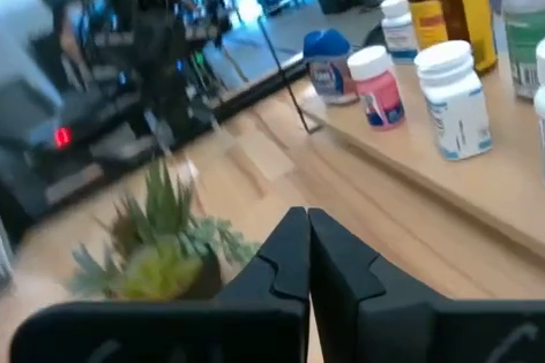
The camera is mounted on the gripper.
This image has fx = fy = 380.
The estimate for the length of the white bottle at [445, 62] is 9.2 cm.
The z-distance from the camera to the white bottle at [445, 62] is 26.7 cm.
